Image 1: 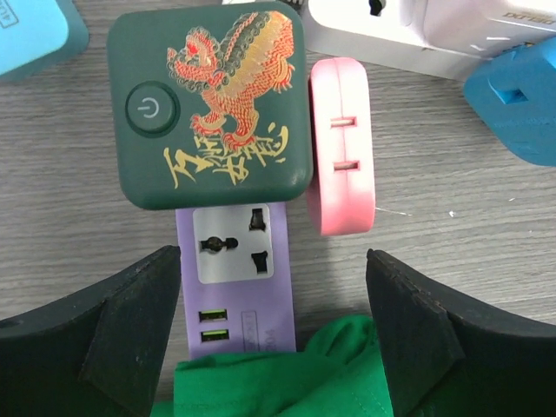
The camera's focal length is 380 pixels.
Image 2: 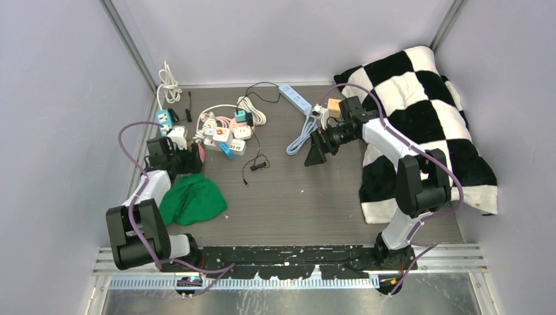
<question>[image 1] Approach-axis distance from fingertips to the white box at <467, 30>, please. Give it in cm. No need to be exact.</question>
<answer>Roughly 7 centimetres</answer>
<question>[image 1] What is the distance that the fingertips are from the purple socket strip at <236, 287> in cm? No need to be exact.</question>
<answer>Roughly 3 centimetres</answer>
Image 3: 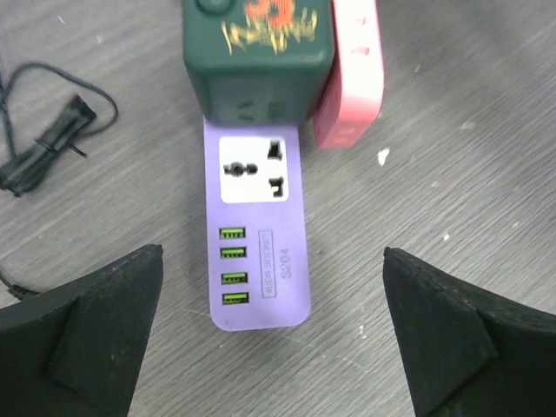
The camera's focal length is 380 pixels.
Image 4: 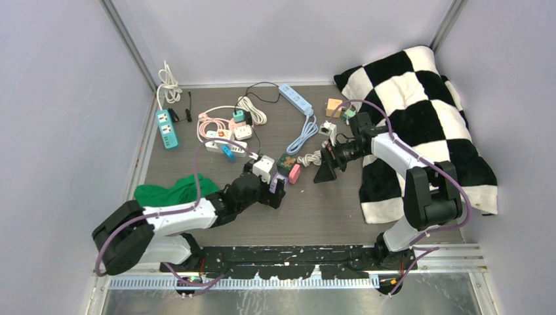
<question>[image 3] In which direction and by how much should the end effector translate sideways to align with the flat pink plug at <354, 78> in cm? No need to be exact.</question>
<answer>Right: 3 centimetres</answer>
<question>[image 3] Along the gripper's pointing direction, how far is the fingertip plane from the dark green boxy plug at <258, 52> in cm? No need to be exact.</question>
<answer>Roughly 5 centimetres</answer>
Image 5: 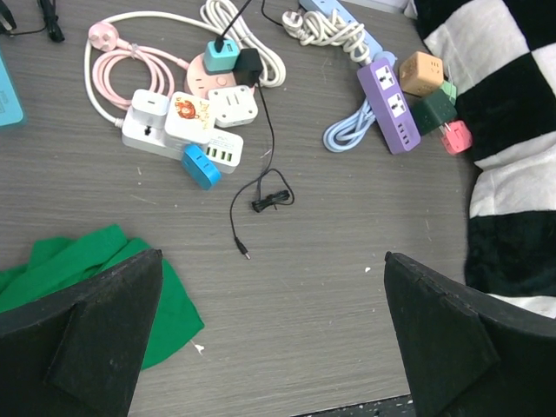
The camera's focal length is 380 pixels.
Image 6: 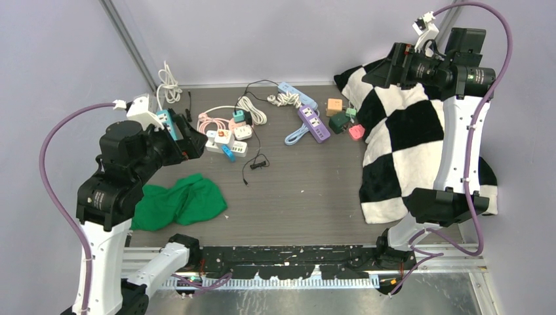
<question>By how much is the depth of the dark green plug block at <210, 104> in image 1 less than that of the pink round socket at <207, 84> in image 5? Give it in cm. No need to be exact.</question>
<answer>43 centimetres</answer>
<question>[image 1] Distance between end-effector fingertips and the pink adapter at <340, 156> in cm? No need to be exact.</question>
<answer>Roughly 6 centimetres</answer>
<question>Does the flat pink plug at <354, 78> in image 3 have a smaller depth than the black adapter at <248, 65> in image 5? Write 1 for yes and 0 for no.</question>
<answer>1</answer>
